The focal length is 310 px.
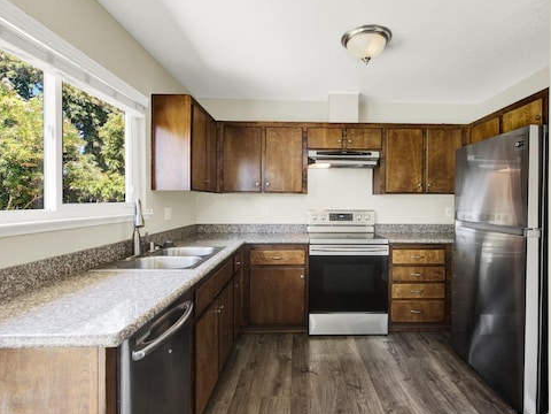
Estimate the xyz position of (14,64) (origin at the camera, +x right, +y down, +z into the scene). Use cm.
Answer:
(-110, -61, 145)

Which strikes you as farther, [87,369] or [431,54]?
[431,54]

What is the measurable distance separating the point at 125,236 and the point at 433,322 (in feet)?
9.13

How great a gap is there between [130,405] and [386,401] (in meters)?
1.60

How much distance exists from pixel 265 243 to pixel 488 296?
6.12 ft

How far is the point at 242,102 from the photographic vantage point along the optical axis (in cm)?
355

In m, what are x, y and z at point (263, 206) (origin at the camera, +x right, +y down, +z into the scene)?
(-0.11, -0.01, 3.55)

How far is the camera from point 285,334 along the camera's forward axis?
3.01 metres

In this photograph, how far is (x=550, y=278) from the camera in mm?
1545

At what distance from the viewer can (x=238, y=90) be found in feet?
10.7

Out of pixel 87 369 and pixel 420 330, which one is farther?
pixel 420 330

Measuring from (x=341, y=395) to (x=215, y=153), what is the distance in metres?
2.40

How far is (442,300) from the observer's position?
2.85 metres

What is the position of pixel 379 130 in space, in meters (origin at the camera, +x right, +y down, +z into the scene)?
(1.12, -0.82, 3.17)

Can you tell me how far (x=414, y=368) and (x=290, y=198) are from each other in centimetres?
204

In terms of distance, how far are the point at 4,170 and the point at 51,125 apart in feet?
1.10

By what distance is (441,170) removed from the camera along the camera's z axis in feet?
10.3

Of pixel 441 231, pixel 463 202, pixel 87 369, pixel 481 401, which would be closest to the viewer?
pixel 87 369

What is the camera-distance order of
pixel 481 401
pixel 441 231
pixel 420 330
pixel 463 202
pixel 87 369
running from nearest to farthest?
pixel 87 369 → pixel 481 401 → pixel 463 202 → pixel 420 330 → pixel 441 231

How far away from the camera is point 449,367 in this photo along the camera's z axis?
89.7 inches

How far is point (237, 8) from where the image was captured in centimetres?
185

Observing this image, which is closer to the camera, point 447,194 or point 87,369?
point 87,369

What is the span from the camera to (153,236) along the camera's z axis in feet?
8.42
